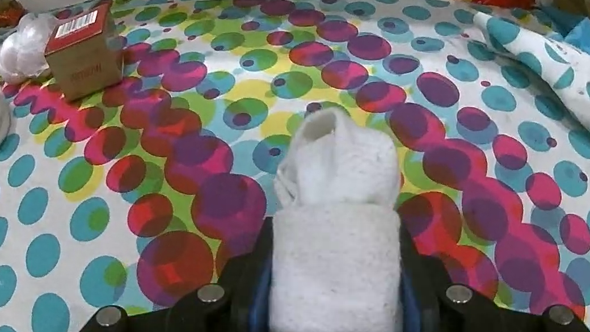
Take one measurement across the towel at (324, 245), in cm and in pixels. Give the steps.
Real size ≈ 3.5 cm
Opposite edges: (273, 243), (399, 248)
Size in pixels = √((399 - 273)² + (248 - 243)²) = 126 px
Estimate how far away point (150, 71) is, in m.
0.211
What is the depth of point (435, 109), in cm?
19.4
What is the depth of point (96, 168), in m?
0.156
